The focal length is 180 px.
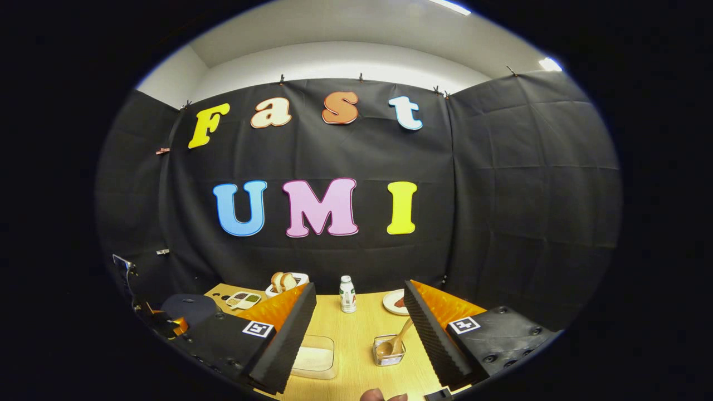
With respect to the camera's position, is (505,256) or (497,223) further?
(497,223)

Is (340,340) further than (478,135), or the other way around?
(478,135)

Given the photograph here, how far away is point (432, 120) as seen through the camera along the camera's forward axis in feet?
3.290

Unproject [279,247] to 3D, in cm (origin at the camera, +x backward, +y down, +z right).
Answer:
(-82.9, 24.3, -38.7)

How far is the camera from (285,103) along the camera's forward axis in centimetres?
82.4

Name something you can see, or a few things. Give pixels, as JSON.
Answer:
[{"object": "chopstick holder", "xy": [389, 352]}]

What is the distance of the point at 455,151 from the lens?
3.370ft

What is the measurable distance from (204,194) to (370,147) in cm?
95.4

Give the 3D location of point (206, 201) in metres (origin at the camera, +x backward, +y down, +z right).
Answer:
(-0.711, -0.020, -0.798)

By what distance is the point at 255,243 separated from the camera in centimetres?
80.6

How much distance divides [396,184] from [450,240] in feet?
1.722

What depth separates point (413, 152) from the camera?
95.7 centimetres

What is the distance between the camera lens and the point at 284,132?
82.8cm

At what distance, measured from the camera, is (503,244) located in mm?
671

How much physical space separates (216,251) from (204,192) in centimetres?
37.1

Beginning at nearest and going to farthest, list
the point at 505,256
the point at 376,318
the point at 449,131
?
1. the point at 376,318
2. the point at 505,256
3. the point at 449,131

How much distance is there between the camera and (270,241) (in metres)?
0.821

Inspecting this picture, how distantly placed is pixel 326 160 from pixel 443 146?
0.743 m
